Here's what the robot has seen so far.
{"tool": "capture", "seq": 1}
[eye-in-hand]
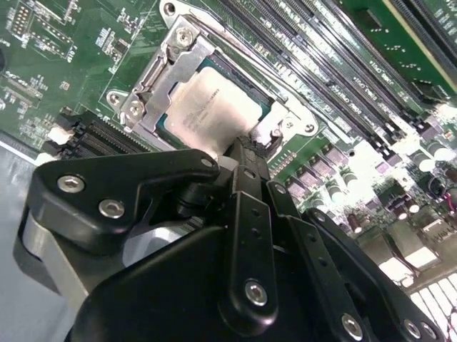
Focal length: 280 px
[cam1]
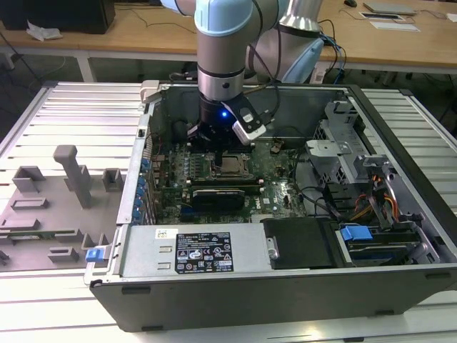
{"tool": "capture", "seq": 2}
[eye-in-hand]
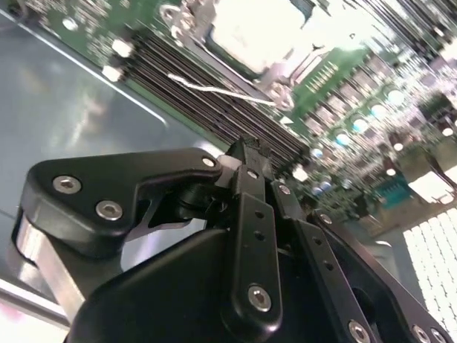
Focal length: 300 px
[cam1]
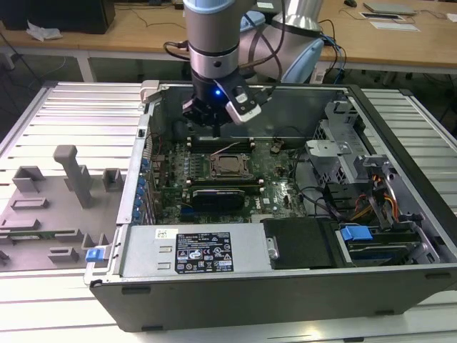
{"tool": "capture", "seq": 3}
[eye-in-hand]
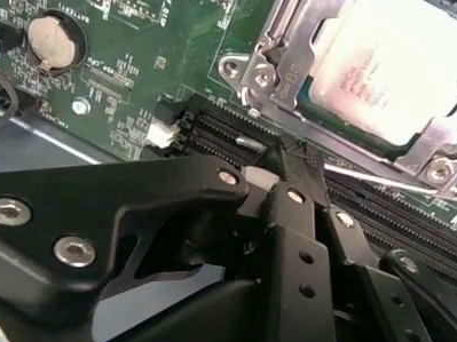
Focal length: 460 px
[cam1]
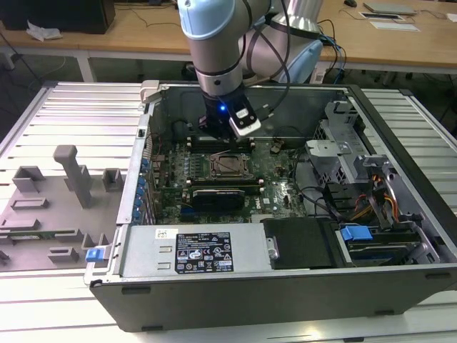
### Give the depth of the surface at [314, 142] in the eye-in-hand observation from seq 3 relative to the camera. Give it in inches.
6.7

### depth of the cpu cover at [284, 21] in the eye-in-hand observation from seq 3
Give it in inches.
5.7

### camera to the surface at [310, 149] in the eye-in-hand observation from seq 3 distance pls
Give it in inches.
6.3

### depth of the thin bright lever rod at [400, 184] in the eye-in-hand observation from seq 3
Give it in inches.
6.4

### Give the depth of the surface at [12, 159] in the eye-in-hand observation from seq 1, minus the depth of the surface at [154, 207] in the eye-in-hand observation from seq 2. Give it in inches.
2.6

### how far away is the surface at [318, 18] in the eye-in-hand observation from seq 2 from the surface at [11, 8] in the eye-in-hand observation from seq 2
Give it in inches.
7.5

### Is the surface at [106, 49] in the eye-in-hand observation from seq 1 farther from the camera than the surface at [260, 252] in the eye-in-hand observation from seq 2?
Yes.

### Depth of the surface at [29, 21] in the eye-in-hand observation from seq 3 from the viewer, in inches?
7.2

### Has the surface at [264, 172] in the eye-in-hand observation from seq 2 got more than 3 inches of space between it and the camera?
Yes.

